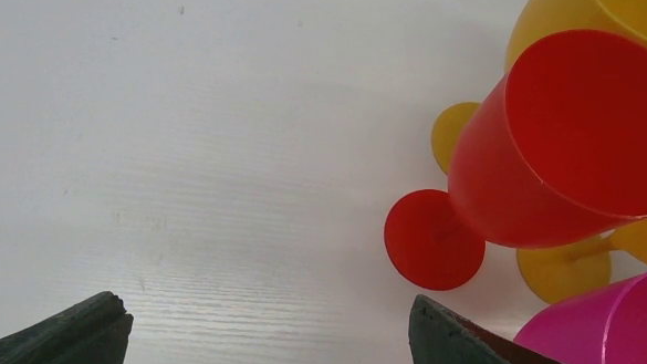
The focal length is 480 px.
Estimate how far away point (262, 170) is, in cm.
34.0
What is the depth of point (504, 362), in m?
0.089
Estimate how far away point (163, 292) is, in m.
0.310
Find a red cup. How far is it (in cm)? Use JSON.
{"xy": [582, 151], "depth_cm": 22.0}
